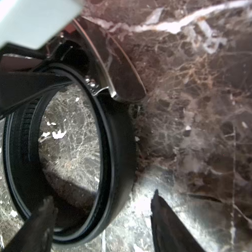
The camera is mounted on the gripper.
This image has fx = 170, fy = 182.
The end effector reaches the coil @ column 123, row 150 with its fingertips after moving 1 cm to the right, 1 cm up and 3 cm forward.
